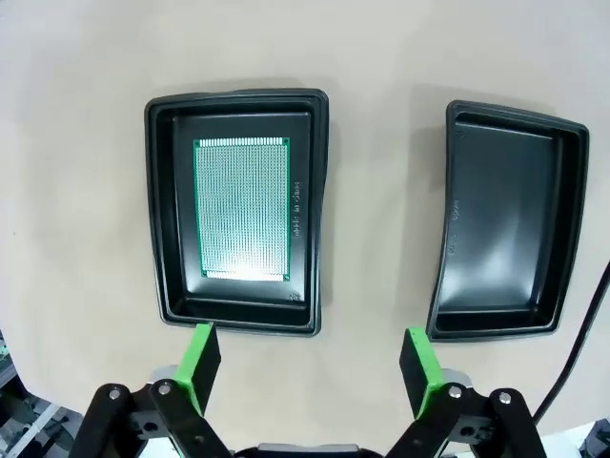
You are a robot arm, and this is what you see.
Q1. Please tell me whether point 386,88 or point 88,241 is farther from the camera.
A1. Point 88,241

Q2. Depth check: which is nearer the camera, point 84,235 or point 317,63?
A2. Point 317,63

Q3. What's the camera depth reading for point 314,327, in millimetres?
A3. 268 millimetres

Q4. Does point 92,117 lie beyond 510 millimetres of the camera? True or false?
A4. False

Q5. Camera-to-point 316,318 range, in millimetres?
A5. 264 millimetres

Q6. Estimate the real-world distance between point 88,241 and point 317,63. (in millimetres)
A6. 275 millimetres

